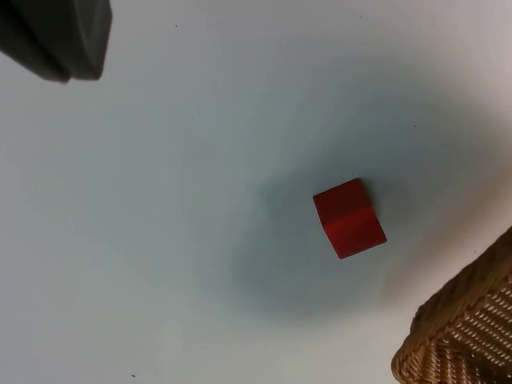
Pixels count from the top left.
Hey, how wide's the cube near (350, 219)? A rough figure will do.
5 centimeters.
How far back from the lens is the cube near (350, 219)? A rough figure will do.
45 centimeters.
